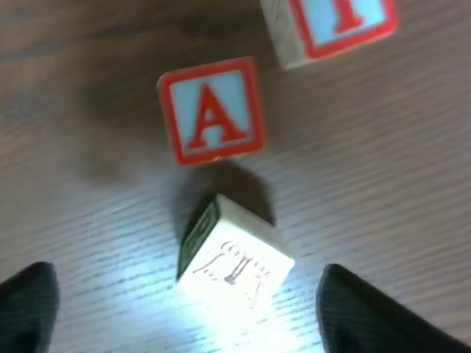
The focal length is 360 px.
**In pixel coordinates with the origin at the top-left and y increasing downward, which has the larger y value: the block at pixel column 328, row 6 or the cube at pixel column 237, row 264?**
the cube

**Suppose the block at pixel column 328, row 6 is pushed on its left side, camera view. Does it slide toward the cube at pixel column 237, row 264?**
no

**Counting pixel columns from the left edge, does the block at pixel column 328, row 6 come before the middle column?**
no

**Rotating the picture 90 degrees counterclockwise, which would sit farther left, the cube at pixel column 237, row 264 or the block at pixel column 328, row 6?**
the block

